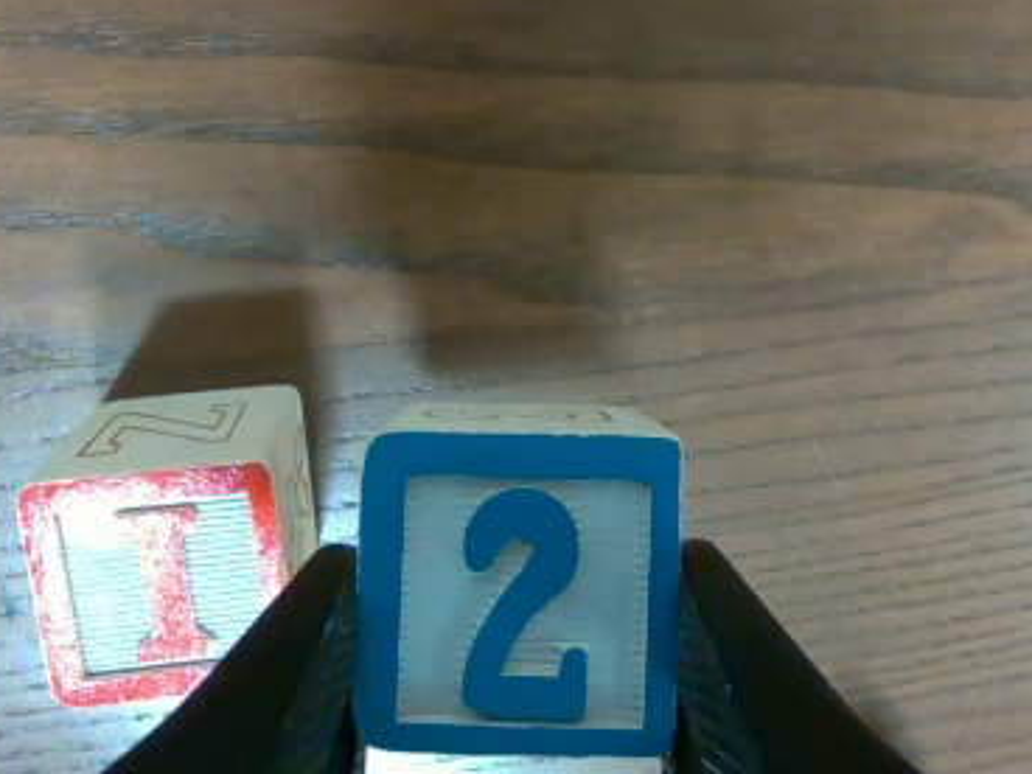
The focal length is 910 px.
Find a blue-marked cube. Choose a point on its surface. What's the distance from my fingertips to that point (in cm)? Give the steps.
Where the fingertips would meet: pixel (495, 592), depth ≈ 9.5 cm
Blue-marked cube: pixel (520, 494), depth ≈ 8.2 cm
Ahead = object depth - fingertip depth = 8.2 - 9.5 = -1.3 cm
Right of the fingertips ≈ 0.2 cm
Down from the fingertips ≈ -1.4 cm
Total distance = √(ahead² + right² + down²) = √((-1.3)² + 0.2² + (-1.4)²) = 1.9 cm
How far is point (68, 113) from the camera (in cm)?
12.7
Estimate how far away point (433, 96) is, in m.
0.132
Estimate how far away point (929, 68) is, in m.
0.140
